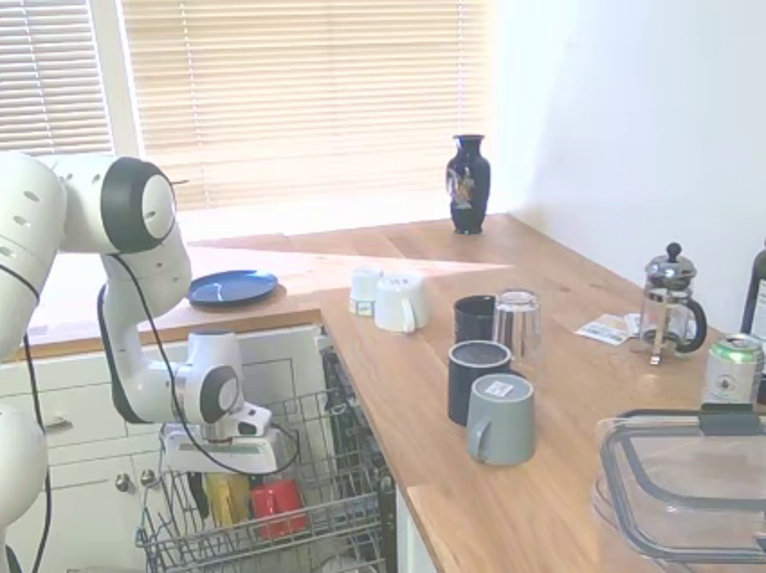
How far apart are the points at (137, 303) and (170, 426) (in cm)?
36.0
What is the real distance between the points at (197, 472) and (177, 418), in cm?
19.6
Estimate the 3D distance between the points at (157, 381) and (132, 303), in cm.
17.5
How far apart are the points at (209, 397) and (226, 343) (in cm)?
11.7
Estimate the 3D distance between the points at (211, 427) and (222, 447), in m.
0.057
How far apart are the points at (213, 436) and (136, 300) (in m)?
0.346
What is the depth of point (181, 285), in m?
0.923
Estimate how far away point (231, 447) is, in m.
1.199
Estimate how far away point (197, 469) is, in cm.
122.9
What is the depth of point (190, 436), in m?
1.203
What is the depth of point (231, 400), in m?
1.105
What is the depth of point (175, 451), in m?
1.217
